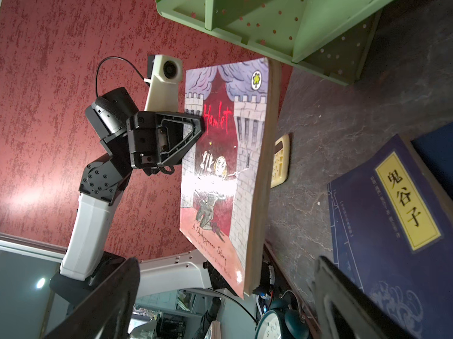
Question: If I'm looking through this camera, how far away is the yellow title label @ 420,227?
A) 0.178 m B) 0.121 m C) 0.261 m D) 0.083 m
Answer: A)

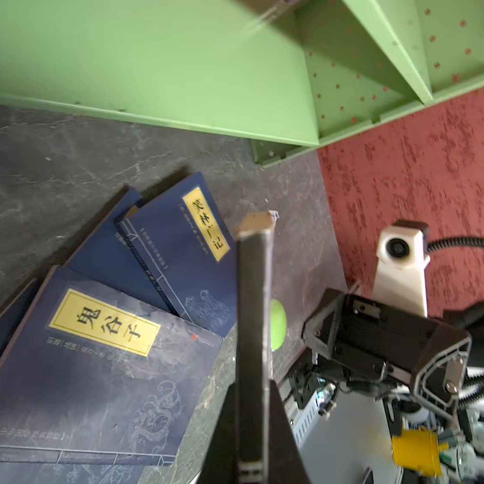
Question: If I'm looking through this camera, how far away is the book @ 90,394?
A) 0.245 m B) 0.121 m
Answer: A)

